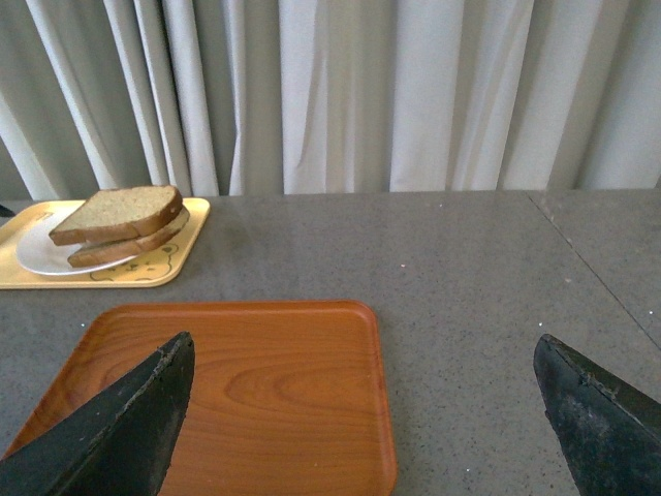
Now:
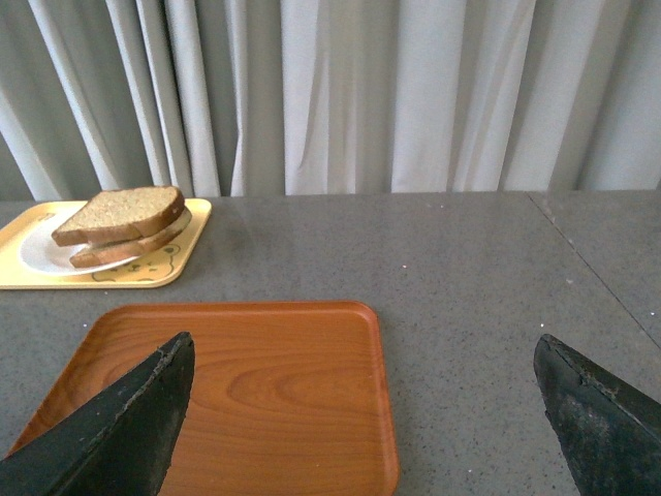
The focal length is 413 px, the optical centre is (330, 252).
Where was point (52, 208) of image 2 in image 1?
[49, 207]
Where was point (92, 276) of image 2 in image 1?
[90, 275]
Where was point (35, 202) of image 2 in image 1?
[33, 201]
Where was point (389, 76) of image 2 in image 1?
[388, 75]
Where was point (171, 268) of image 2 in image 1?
[170, 267]
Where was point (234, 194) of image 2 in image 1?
[233, 194]
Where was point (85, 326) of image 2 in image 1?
[82, 325]
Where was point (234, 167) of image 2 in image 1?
[233, 167]
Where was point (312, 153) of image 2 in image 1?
[310, 152]
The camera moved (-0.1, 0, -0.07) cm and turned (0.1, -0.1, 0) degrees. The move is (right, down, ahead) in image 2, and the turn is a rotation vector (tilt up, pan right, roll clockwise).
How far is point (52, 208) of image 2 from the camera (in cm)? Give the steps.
Match in image 1: (49, 207)
Lens distortion: small
Without the rotation = (49, 207) rotated by (-0.1, 0.1, 0) degrees = (50, 208)
Shift in x = 50 - 52 = -2 px, too small to triangulate
Depth: about 67.4 cm
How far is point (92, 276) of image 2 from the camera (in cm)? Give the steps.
Match in image 1: (90, 275)
Lens distortion: small
Without the rotation = (90, 275) rotated by (-0.1, 0.1, 0) degrees = (91, 276)
Shift in x = 91 - 92 = -1 px, too small to triangulate
Depth: about 52.7 cm
